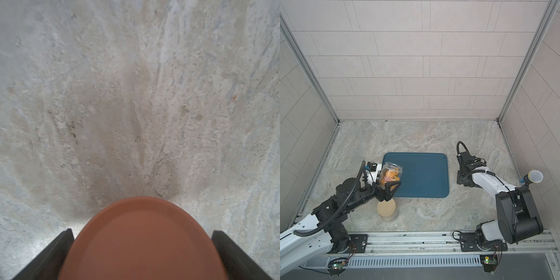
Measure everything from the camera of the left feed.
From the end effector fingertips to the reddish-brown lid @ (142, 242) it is 0.022 m.
